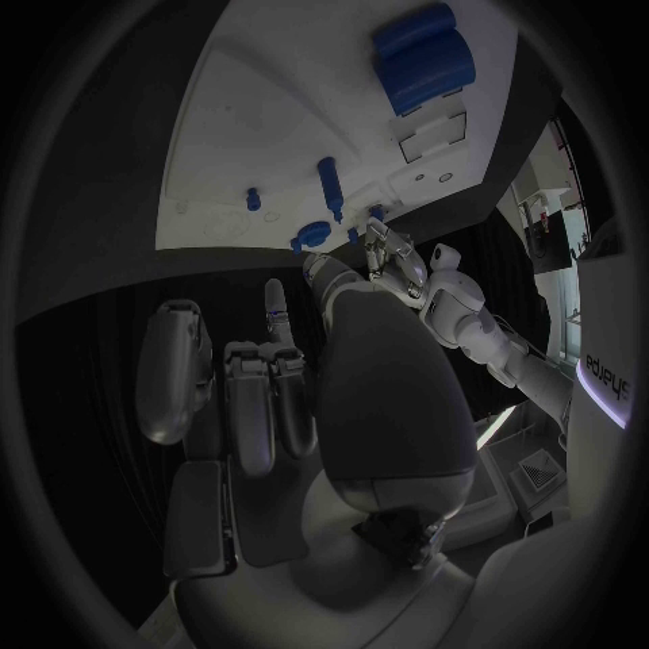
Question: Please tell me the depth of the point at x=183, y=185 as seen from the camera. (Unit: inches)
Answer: about 3.9 in

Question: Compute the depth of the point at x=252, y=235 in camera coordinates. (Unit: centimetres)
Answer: about 25.7 cm

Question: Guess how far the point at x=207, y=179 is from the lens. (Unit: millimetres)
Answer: about 108 mm

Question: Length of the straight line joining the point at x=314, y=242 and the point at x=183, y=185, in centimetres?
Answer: about 24.5 cm

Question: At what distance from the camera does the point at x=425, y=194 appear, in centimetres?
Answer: about 25.7 cm

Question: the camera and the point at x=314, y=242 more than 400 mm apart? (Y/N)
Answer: N

